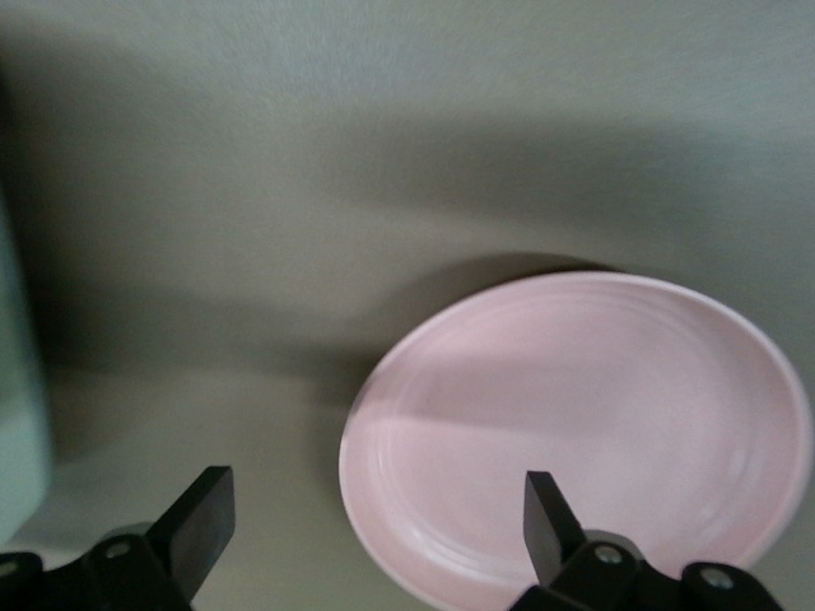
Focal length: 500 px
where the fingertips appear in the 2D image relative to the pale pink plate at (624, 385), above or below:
below
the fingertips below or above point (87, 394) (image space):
below
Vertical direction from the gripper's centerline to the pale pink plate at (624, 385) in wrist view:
up
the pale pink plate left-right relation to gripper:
right
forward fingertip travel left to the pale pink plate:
6.1 cm
